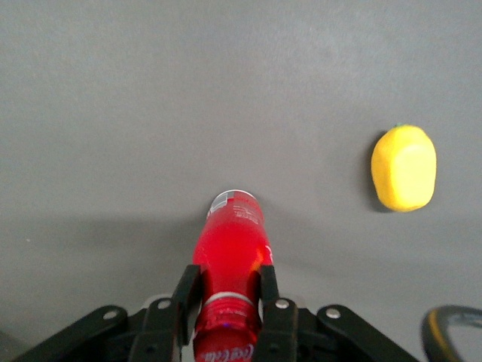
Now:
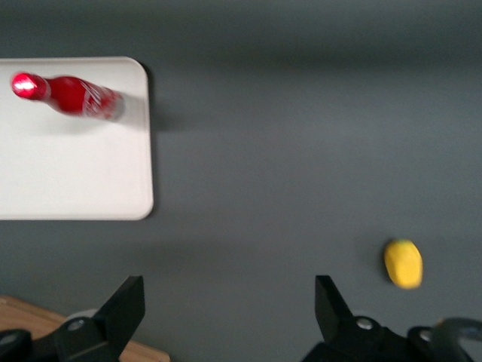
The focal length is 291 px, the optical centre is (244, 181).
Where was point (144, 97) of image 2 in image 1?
out of view
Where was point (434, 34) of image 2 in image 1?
out of view
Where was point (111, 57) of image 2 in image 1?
out of view
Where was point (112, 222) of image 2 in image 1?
out of view
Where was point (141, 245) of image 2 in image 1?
out of view
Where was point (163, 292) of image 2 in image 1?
out of view
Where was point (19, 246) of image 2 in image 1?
out of view
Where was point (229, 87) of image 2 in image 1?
out of view
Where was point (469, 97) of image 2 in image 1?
out of view
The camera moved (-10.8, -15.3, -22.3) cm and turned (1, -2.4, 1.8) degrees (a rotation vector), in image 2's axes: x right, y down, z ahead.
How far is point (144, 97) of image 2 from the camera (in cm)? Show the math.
Match in image 1: out of view, so can't triangulate
Estimated depth ~ 47.9 cm
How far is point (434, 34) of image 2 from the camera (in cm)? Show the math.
Match in image 1: out of view, so can't triangulate
Estimated depth ~ 46.3 cm
